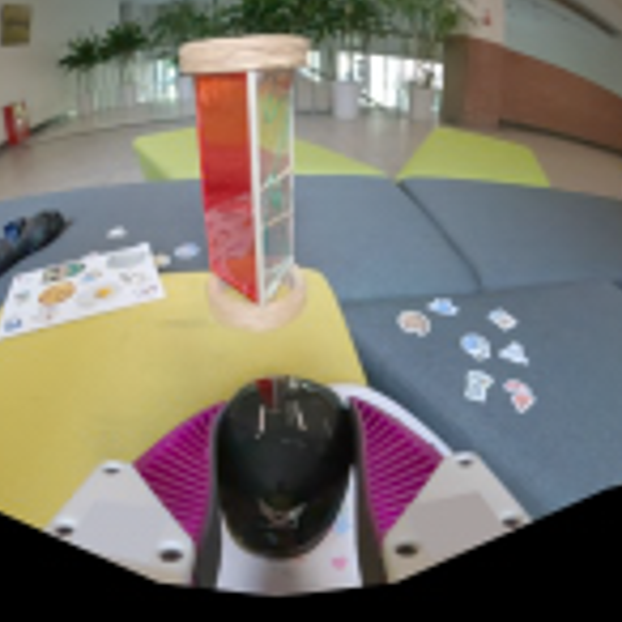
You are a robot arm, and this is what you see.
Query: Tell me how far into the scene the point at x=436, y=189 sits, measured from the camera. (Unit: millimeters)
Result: The camera is 823 millimeters from the point at x=436, y=189.
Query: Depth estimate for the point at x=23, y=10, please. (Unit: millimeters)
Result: 2659 millimeters or so.
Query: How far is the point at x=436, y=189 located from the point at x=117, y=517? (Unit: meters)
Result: Estimated: 0.893 meters.
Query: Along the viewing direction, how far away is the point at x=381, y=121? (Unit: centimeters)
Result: Looks like 370.6 centimeters.
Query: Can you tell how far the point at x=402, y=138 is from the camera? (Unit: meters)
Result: Looks like 3.040 meters.
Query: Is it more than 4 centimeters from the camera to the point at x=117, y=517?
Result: Yes
